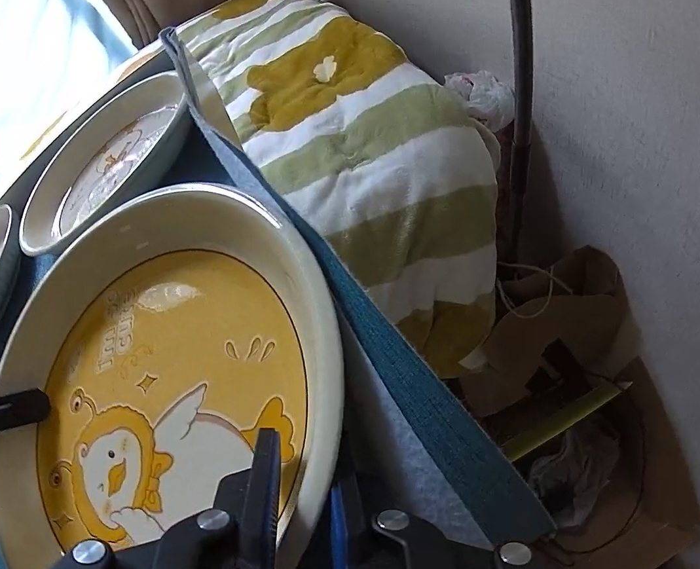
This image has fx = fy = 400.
Depth comparison of the spot at (310,73) and the spot at (236,210): the farther is the spot at (310,73).
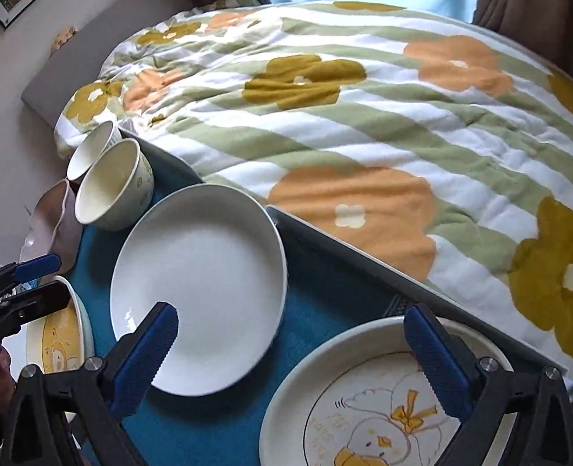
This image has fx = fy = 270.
Depth comparison of the spot at (196,194) and the spot at (269,339): the farther is the spot at (196,194).
